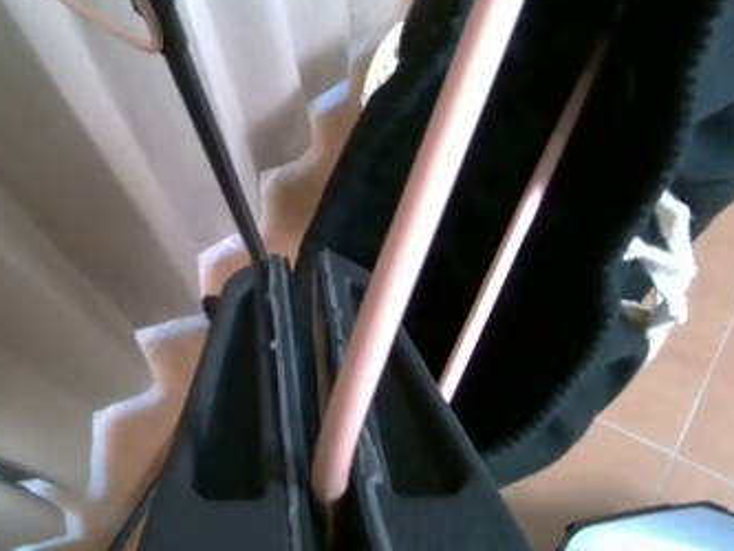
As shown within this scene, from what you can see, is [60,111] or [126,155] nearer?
[60,111]

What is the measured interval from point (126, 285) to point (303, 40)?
21.29 inches

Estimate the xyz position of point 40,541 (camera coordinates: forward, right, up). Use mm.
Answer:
(1110, -540, -442)

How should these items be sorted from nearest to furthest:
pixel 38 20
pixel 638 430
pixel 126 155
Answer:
pixel 38 20 < pixel 126 155 < pixel 638 430

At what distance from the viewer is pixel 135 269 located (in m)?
1.12

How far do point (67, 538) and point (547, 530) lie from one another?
2.563ft

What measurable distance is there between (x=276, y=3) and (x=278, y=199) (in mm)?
418

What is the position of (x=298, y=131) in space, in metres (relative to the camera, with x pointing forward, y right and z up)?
(1.395, -0.136, 0.276)

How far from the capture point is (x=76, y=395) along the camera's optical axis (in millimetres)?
1144

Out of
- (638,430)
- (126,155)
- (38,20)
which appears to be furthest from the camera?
(638,430)

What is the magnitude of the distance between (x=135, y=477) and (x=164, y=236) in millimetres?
425

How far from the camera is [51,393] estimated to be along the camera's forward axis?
41.85 inches

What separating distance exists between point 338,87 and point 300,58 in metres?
0.21

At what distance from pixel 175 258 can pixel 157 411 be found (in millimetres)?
293

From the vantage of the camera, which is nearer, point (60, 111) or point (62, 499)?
point (60, 111)

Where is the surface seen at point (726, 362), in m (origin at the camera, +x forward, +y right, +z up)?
(1.247, 0.558, -0.140)

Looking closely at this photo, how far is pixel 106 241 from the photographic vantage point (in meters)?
1.03

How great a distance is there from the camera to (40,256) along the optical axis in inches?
35.67

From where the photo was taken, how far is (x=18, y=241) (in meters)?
0.84

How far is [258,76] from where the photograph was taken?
1215 millimetres

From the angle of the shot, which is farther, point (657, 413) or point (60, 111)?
point (657, 413)

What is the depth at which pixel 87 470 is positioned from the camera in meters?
1.17

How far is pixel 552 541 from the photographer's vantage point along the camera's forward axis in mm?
1123
